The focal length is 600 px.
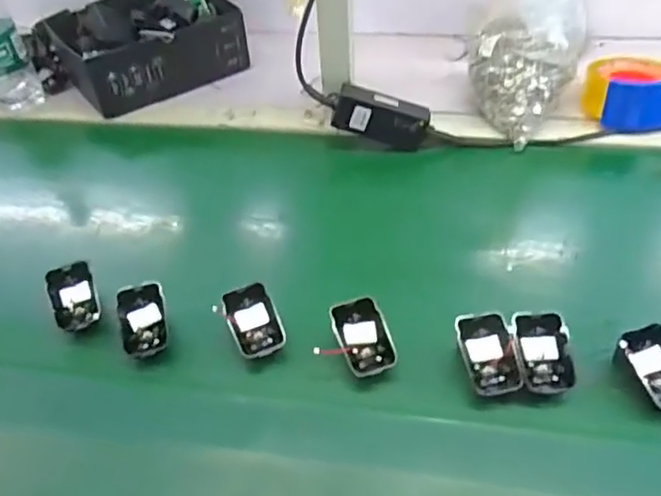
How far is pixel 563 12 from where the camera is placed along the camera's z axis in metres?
0.664

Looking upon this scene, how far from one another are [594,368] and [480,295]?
1.115ft

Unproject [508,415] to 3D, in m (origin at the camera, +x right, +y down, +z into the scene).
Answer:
(0.149, 0.140, 0.503)

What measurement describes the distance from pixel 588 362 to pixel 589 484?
0.121 metres

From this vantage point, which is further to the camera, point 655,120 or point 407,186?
point 407,186

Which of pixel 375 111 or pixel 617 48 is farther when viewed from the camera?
pixel 617 48

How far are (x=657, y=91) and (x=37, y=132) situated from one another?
0.876 meters

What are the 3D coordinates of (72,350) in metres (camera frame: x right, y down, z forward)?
(-0.249, 0.098, 0.571)

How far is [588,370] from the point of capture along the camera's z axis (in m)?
0.533

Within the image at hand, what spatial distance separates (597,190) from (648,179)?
0.058 m

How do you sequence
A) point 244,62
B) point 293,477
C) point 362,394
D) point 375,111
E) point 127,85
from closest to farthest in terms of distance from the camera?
1. point 293,477
2. point 362,394
3. point 375,111
4. point 127,85
5. point 244,62

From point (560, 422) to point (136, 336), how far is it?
0.379 m

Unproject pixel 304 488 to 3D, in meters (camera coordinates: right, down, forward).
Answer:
(-0.021, 0.190, 0.472)

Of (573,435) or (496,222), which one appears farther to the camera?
(496,222)

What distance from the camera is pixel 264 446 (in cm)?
49.3

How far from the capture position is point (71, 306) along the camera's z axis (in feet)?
1.879

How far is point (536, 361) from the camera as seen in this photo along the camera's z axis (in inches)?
20.24

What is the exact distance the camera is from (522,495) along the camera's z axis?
45.0 cm

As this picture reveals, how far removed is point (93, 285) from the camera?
0.596m

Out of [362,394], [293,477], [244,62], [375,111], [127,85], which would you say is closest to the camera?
[293,477]

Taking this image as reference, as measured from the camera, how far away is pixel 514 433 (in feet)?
1.596

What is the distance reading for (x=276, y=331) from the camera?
1.782 ft

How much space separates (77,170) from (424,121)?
22.96 inches
